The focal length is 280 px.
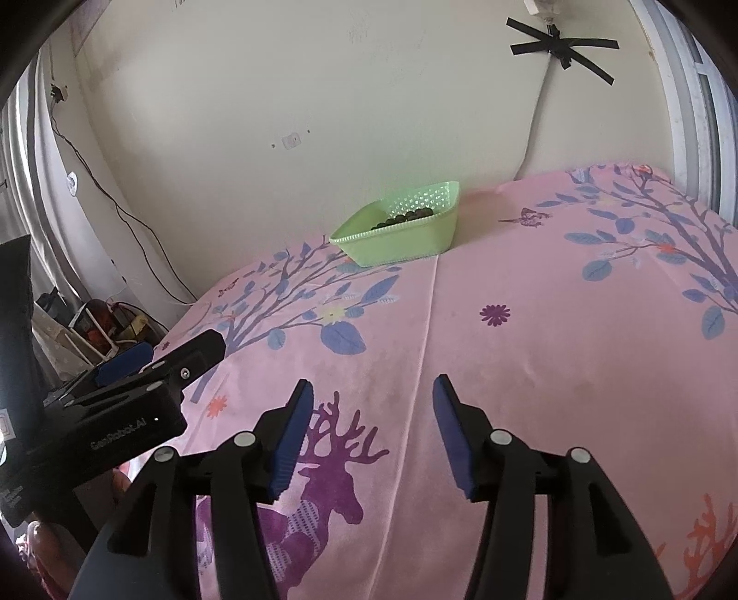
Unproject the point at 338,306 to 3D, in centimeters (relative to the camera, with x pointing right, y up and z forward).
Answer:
(-3.7, 1.0, 32.7)

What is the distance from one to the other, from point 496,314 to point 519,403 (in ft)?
0.28

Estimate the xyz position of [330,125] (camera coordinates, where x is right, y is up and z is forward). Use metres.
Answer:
(-0.069, 0.324, 0.404)

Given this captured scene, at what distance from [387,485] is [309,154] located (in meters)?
0.51

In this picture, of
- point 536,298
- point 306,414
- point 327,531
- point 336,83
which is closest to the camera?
point 306,414

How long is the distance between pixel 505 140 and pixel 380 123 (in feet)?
0.69

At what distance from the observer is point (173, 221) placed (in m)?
0.59

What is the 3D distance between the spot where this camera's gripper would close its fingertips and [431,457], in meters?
0.07

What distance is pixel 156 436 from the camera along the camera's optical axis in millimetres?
76

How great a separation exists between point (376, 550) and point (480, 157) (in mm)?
511

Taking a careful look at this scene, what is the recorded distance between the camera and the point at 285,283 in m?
0.46

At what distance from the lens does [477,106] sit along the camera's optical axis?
335 mm

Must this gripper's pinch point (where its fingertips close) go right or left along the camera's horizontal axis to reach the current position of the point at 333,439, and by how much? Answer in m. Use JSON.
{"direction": "left", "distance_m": 0.028}

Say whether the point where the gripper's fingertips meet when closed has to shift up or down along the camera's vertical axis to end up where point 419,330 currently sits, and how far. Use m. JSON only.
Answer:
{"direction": "up", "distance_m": 0.024}

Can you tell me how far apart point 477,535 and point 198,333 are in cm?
52.9

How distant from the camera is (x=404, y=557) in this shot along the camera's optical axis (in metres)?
0.11

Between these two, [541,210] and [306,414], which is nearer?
[306,414]

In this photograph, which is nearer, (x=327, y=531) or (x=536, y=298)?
(x=327, y=531)

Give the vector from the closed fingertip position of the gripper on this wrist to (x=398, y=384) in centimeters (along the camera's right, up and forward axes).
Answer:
(2.0, -1.5, 7.7)

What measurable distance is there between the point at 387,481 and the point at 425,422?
45 millimetres

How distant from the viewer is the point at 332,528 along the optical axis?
13.7cm

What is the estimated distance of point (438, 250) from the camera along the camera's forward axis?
1.073ft

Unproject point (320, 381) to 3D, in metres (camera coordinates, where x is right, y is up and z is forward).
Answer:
(-0.044, -0.059, 0.242)

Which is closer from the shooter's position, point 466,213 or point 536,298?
point 536,298

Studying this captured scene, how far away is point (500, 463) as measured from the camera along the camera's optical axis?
0.07m

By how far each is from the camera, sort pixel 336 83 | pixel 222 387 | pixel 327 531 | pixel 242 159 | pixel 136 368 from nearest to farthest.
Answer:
pixel 327 531, pixel 136 368, pixel 222 387, pixel 336 83, pixel 242 159

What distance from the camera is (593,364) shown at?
0.14 meters
